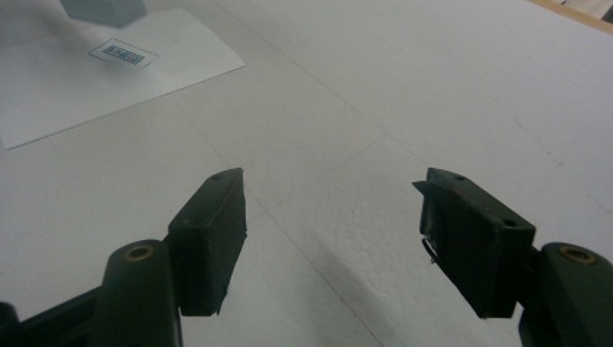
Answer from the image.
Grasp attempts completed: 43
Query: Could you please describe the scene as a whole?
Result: A pale, flat surface marked with thin lines fills most of the view, and the dark fingers of a gripper extend in from the lower left and lower right. A white sheet of paper bearing a small printed rectangular design lies at the upper left, where part of a grey-blue object is also visible. A tan edge appears at the upper right corner.
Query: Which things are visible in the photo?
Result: Two dark gripper fingers, a printed sheet of white paper, part of a grey-blue object and a pale surface are visible.
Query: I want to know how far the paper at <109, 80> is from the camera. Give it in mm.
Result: 205 millimetres.
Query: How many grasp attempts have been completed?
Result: 43 grasp attempts.
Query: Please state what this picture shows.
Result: The picture shows two dark gripper fingers above a pale, flat surface, with a sheet of white paper and part of a grey-blue object at the upper left.
